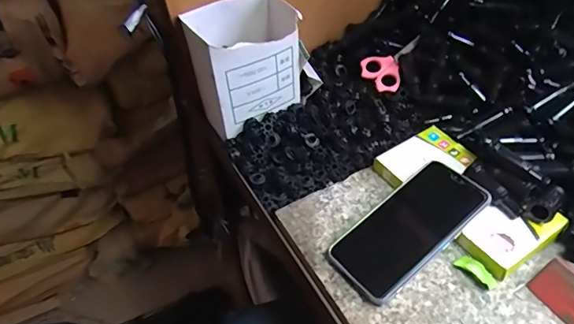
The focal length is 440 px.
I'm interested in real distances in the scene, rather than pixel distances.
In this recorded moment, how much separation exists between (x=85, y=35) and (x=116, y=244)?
0.68 meters

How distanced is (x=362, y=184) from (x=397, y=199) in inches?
2.28

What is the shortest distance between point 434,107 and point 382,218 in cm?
20.3

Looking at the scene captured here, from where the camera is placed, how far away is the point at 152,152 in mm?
1193

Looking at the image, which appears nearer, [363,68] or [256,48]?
[256,48]

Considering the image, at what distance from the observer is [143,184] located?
126.3 centimetres

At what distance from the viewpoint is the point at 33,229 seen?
1189 mm

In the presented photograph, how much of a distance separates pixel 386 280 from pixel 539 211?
159 millimetres

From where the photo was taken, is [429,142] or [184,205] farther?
[184,205]

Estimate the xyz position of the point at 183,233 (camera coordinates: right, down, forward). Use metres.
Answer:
(-0.293, 0.202, 1.239)

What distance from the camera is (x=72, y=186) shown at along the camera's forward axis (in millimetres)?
1116

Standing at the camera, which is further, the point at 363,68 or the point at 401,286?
the point at 363,68

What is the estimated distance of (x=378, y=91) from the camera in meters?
0.60

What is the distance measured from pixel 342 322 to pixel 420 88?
1.114ft

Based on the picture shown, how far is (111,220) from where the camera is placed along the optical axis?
1.29m

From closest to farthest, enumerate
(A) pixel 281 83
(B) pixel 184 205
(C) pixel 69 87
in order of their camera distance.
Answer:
1. (A) pixel 281 83
2. (C) pixel 69 87
3. (B) pixel 184 205

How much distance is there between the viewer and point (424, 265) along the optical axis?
1.355ft

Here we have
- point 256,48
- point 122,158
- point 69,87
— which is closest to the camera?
point 256,48

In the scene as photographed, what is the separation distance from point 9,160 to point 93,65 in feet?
1.03

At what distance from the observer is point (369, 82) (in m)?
0.61

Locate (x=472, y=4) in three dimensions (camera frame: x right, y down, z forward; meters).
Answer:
(0.264, -0.223, 0.620)

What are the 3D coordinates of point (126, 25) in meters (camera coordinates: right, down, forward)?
(-0.173, -0.147, 0.475)

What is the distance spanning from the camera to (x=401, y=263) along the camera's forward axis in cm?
39.8
